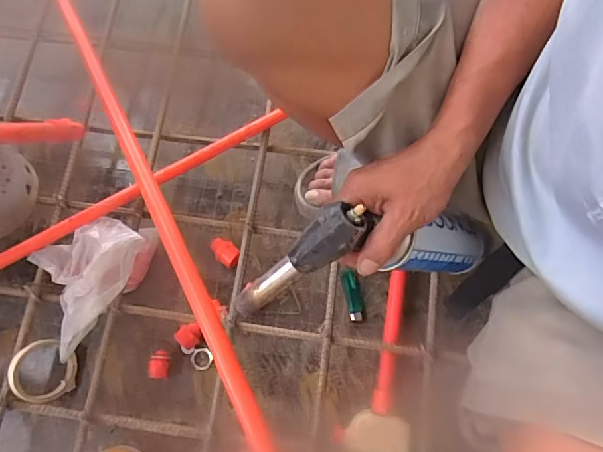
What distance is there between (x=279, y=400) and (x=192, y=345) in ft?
0.515

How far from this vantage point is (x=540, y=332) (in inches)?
15.51

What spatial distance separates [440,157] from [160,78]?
2.408 ft

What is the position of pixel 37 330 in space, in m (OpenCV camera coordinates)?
(-0.420, 0.166, 0.761)

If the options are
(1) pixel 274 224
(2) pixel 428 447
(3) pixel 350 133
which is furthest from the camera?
(1) pixel 274 224

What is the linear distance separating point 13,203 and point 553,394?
75.0 cm

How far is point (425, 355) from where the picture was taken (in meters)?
0.685

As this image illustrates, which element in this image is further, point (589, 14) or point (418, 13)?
point (418, 13)

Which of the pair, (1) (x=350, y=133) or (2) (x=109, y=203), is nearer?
(1) (x=350, y=133)

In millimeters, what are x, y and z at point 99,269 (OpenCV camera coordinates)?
(-281, 60, 666)

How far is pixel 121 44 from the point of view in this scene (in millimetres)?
905

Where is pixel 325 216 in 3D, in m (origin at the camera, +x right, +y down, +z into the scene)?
(0.019, -0.008, 0.379)

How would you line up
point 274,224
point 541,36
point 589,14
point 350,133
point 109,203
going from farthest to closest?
1. point 274,224
2. point 109,203
3. point 350,133
4. point 541,36
5. point 589,14

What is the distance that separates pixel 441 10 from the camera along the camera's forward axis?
1.283 feet

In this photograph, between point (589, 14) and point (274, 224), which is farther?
point (274, 224)

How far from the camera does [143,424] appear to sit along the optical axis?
68.0 cm

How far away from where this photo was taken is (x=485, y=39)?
387 millimetres

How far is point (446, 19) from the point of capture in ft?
1.296

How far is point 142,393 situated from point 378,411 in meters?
0.360

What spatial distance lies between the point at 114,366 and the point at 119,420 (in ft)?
0.325

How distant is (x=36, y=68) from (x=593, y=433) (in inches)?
38.33

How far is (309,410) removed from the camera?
2.352 feet

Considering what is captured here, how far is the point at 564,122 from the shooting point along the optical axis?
1.027ft
